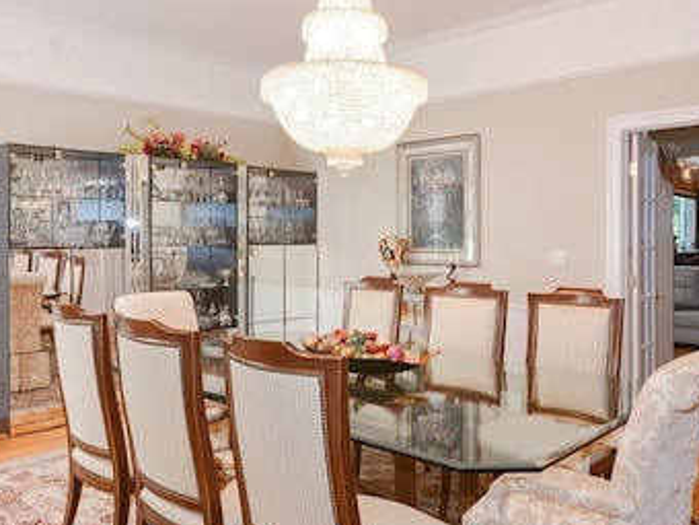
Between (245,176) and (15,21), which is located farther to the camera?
(245,176)

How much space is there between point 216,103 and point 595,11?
3.15m

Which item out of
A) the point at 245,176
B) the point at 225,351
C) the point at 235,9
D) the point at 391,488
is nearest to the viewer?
the point at 225,351

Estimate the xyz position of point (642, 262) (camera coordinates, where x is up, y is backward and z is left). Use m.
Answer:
(0.00, -4.55, -2.01)

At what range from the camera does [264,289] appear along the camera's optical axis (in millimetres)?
6091

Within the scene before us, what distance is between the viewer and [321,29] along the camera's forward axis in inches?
109

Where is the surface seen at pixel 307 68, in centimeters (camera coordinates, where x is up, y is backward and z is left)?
(77, -272, 16)

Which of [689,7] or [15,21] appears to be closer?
[689,7]

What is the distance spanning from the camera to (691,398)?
158 centimetres

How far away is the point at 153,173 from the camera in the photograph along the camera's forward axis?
5.12m

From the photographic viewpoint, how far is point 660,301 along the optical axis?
4911 millimetres

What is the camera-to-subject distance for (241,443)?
1797 millimetres

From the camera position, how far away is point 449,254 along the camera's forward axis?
5222mm

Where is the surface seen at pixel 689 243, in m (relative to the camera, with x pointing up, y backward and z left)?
(0.37, -13.38, -6.90)

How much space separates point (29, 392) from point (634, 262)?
4147 mm

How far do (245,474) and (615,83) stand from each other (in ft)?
11.8

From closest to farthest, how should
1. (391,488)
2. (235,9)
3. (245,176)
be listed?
(391,488) < (235,9) < (245,176)

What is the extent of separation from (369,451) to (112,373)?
2.09 m

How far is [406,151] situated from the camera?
18.1ft

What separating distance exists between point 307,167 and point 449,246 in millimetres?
1937

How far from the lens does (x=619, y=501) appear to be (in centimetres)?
166

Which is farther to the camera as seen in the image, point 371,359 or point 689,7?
point 689,7

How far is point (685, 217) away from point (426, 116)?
1019cm
